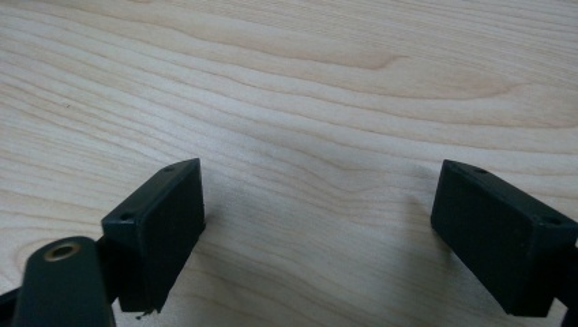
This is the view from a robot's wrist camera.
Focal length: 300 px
<question>what is distance of the wooden table at [341, 102] to the camera
A. 12.6 centimetres
B. 6.9 centimetres</question>
<answer>A. 12.6 centimetres</answer>
<question>what depth is pixel [476, 81] at
A. 13.0 centimetres
B. 8.9 centimetres</question>
<answer>A. 13.0 centimetres</answer>
<question>Identify whichever of pixel [492, 74] and pixel [232, 194] lies farther from the camera.
A. pixel [492, 74]
B. pixel [232, 194]</question>
<answer>A. pixel [492, 74]</answer>
<question>Pixel [116, 124] vs pixel [209, 233], which is nearer the lens?
A. pixel [116, 124]
B. pixel [209, 233]</question>
<answer>B. pixel [209, 233]</answer>
<question>Pixel [94, 126] from the wooden table at [341, 102], distance?
A. 10.3 centimetres
B. 3.3 centimetres
C. 5.9 centimetres</question>
<answer>A. 10.3 centimetres</answer>
